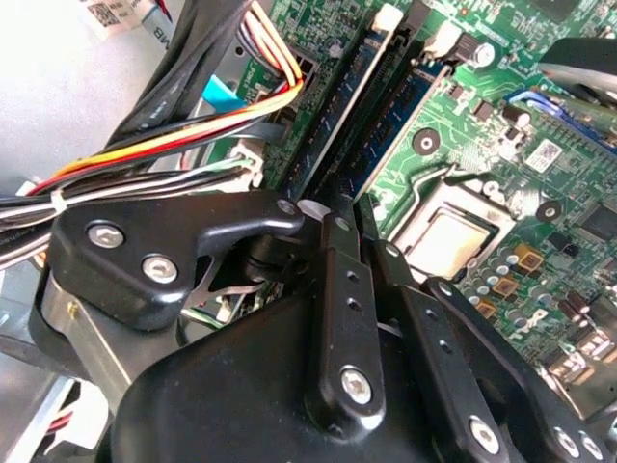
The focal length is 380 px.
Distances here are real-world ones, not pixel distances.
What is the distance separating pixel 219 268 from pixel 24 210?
0.058 meters

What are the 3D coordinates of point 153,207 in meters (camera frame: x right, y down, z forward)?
(-0.036, -0.005, 0.089)

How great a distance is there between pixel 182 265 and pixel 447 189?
0.430 feet

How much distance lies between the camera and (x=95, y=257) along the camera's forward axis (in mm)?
69

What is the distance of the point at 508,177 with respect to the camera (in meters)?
0.174

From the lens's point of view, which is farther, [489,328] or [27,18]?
[27,18]

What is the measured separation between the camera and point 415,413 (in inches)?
2.94

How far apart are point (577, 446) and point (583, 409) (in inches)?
7.07

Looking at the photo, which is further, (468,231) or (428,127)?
(468,231)

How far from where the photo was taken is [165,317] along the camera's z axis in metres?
0.073

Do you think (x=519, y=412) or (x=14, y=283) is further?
(x=14, y=283)

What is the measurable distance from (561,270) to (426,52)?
0.478 ft

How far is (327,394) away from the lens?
63 mm

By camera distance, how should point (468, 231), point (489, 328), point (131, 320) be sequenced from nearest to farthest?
point (131, 320) → point (489, 328) → point (468, 231)

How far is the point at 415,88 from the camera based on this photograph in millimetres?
134

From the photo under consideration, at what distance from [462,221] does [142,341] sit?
15.2 centimetres

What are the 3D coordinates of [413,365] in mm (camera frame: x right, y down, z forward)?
(24, 30, 85)

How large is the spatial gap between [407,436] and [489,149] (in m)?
0.137

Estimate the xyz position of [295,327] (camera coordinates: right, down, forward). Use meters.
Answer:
(-0.003, 0.021, 0.082)

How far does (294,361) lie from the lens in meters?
0.074

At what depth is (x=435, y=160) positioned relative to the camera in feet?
0.555

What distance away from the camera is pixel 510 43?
14.6 cm

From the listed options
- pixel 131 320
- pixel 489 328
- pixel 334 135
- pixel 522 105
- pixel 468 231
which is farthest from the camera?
pixel 468 231
